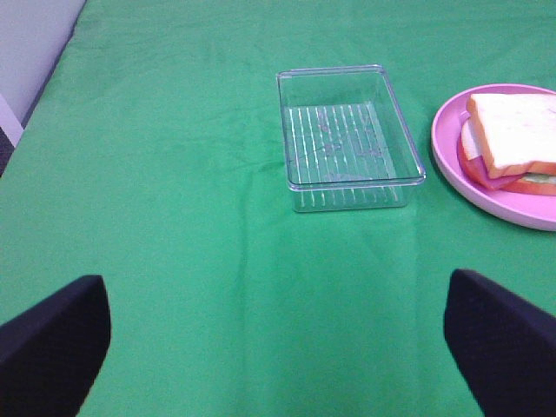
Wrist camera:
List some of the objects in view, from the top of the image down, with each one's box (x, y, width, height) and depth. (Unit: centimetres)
- clear plastic container: [277, 64, 149, 148]; 51.4 cm
- pink plate: [432, 83, 124, 148]; 43.6 cm
- sandwich: [457, 94, 99, 101]; 45.2 cm

